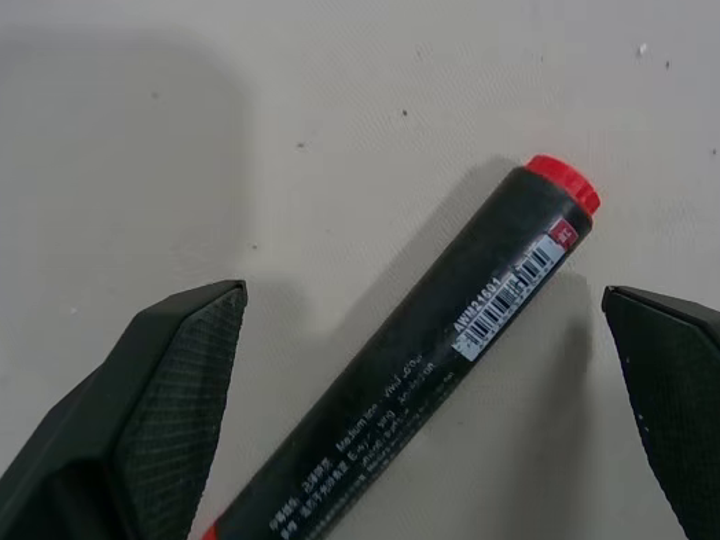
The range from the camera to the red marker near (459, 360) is 9.7 cm.
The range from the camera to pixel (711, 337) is 7.0 cm.
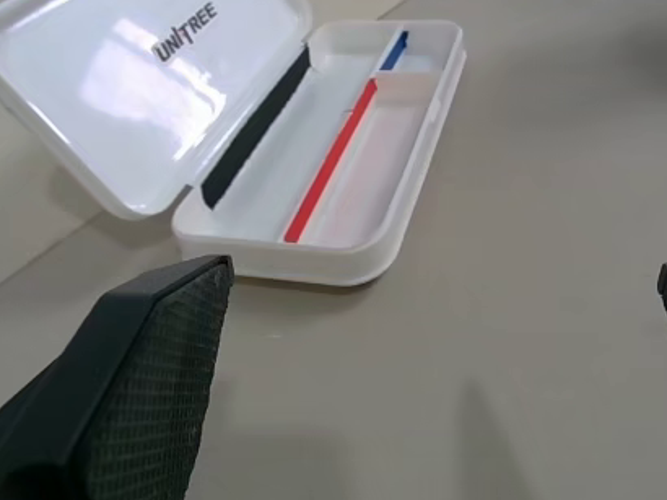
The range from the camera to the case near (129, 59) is 27.0 cm.
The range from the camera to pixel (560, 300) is 21.3 cm.
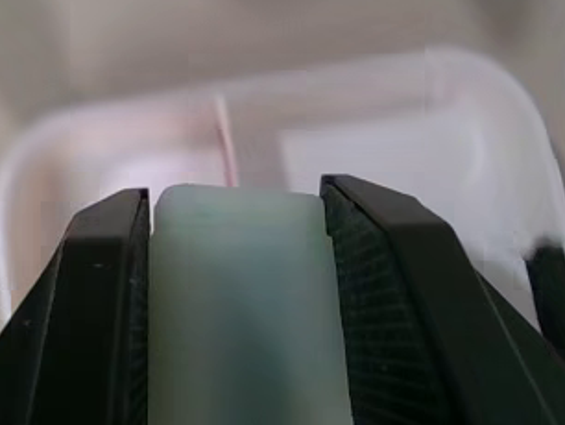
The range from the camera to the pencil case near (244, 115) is 13.4 cm.
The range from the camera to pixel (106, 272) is 7.2 cm.
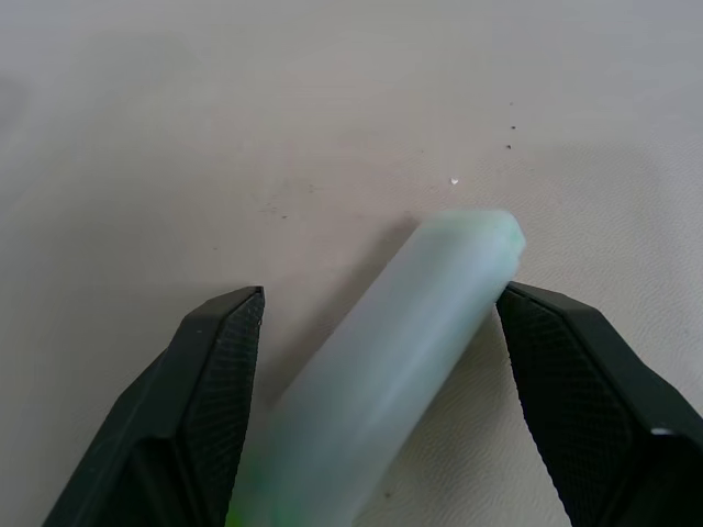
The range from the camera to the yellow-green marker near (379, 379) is 8.4 cm.
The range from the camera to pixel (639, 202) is 12.5 cm.
